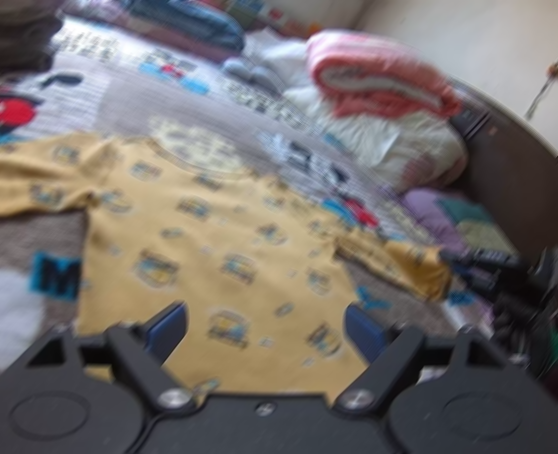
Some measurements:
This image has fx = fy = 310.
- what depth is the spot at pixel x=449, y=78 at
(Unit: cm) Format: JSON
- {"value_cm": 121.5}
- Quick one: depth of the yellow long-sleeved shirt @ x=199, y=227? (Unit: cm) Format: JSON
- {"value_cm": 27.3}
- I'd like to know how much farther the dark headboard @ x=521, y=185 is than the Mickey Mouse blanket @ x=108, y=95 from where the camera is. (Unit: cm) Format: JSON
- {"value_cm": 47.7}
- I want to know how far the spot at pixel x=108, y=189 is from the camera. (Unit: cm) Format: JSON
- {"value_cm": 23.8}
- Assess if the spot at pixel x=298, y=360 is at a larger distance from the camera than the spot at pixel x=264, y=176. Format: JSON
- {"value": false}
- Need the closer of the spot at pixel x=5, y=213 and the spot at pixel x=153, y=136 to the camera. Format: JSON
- {"value": "spot at pixel x=5, y=213"}
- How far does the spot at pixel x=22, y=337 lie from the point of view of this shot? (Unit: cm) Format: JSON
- {"value_cm": 11.7}
